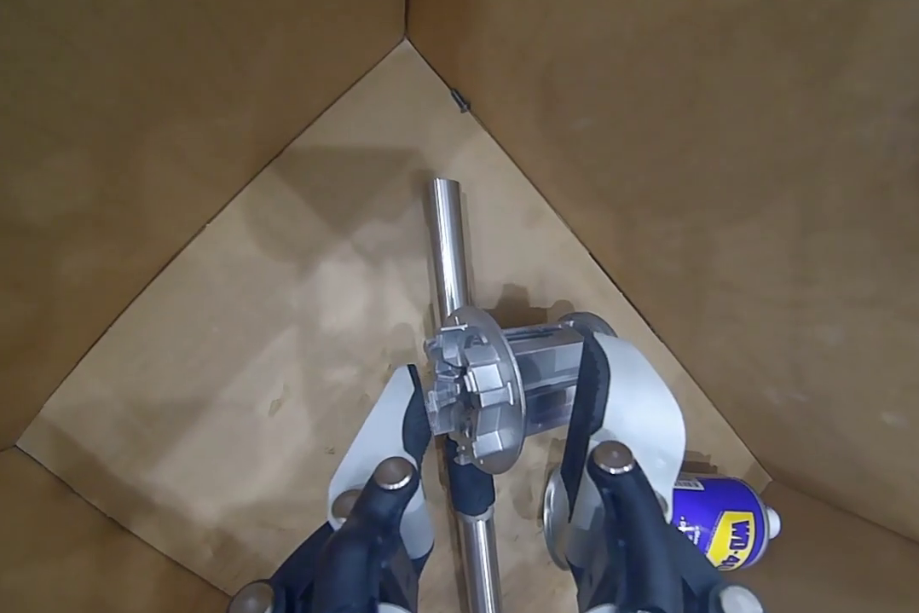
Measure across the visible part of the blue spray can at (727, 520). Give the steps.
Real size ≈ 4.7 cm
Endpoints: (686, 479), (762, 556)
Size in the image = √((762 - 686)² + (556 - 479)²) = 108 px
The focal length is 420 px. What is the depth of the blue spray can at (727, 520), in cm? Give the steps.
Depth = focal length · real size / size in the image = 420 · 4.7 / 108 = 18.3 cm
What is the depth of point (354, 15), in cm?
12.1
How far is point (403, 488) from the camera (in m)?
0.085
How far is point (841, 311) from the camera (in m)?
0.104
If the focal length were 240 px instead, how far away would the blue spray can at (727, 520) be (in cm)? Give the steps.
Depth = focal length · real size / size in the image = 240 · 4.7 / 108 = 10.4 cm
